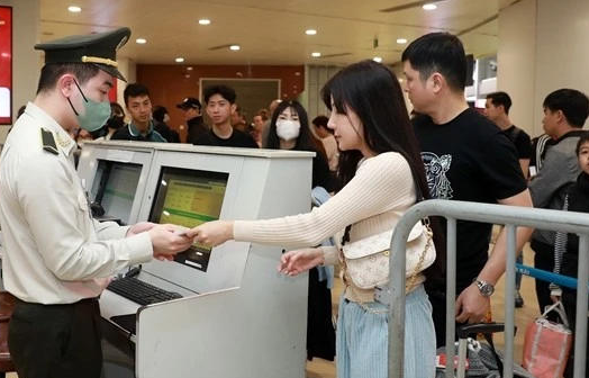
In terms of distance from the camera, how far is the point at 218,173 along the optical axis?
233 cm

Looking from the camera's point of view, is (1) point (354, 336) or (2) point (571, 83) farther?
(2) point (571, 83)

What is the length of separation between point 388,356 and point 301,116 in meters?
2.34

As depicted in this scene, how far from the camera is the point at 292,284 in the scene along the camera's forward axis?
91.0 inches

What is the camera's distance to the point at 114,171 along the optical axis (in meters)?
3.18

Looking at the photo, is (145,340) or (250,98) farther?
(250,98)

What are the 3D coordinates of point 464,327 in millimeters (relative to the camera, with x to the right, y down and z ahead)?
(439, 358, 1671)

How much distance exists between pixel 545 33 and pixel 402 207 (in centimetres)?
691

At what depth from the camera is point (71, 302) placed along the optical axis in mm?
1792

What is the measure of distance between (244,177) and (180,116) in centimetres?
1504

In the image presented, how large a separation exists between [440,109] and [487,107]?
421cm

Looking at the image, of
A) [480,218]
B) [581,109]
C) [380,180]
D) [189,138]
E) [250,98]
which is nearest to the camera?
[480,218]

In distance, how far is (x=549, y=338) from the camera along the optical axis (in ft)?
9.84

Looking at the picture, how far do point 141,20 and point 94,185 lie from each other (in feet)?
23.8

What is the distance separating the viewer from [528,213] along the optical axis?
1273 millimetres

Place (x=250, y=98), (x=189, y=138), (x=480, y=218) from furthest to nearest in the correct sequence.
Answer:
1. (x=250, y=98)
2. (x=189, y=138)
3. (x=480, y=218)

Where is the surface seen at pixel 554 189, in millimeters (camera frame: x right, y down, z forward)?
(1540, 3, 3828)

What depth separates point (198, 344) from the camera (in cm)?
205

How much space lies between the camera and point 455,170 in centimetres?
203

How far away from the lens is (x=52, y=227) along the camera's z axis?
1.67m

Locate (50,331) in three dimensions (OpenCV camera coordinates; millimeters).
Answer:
(-677, 394, 1766)

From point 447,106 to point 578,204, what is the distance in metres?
1.47
